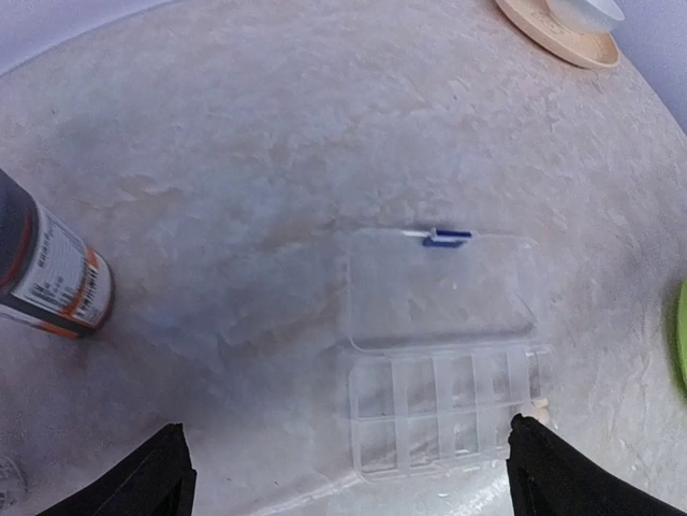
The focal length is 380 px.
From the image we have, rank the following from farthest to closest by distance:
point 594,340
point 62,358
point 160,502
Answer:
point 594,340, point 62,358, point 160,502

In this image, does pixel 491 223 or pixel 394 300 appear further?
pixel 491 223

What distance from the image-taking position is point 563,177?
280mm

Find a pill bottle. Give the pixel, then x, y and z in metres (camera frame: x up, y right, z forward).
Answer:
[48,273], at (-0.006, -0.120, 0.121)

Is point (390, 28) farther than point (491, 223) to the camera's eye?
Yes

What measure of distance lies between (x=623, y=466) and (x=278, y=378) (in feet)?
0.85

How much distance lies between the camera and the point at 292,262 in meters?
0.21

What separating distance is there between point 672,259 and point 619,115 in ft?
0.59

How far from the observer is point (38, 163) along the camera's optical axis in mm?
207

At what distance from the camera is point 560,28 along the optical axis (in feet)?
1.24

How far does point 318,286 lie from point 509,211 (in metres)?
0.15

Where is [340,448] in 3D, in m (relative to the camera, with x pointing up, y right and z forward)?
(-0.100, -0.002, 0.183)

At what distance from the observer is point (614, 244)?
10.50 inches

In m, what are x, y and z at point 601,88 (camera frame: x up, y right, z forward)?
(0.205, 0.310, 0.353)

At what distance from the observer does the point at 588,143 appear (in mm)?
306

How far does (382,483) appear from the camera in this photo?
0.590ft

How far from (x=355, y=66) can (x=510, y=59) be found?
0.572ft

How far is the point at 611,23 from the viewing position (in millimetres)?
326
